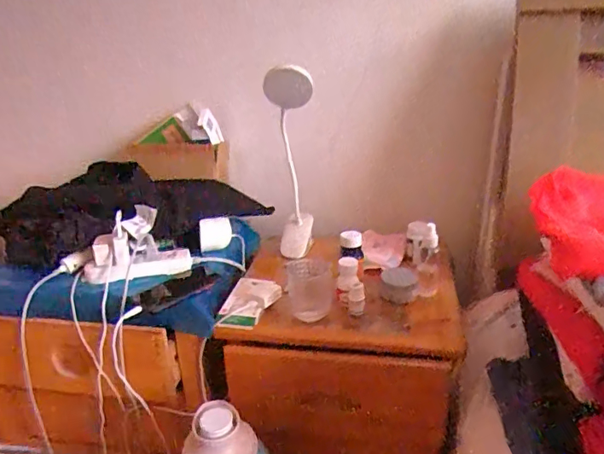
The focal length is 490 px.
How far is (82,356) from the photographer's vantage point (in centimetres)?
91.9

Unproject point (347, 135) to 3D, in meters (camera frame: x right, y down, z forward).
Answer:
(0.112, -0.226, 1.210)

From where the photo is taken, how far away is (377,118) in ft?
4.002

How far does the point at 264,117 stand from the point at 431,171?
542 millimetres

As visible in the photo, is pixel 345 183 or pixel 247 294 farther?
pixel 345 183

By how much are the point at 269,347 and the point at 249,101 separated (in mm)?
522

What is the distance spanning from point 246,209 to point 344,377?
0.501 meters

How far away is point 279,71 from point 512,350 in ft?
2.081

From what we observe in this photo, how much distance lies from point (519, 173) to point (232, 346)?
0.583 meters

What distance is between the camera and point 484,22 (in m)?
1.154

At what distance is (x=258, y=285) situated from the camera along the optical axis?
0.910 meters

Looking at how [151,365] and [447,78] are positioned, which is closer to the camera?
[151,365]

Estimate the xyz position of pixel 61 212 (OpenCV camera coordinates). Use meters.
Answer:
(-0.515, -0.030, 1.053)

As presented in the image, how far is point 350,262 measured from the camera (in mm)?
863

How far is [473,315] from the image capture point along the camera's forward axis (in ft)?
3.221

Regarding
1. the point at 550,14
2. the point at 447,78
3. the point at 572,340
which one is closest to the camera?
the point at 572,340

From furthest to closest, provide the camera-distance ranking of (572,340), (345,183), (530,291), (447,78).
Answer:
(345,183)
(447,78)
(530,291)
(572,340)

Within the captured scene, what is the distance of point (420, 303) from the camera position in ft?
2.849

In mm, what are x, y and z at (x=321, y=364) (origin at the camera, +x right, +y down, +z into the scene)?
(32, 231, 824)

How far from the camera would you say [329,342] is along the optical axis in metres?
0.838

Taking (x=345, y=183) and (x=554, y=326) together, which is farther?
(x=345, y=183)

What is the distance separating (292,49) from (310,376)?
57.2 cm

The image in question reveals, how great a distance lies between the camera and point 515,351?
2.625ft
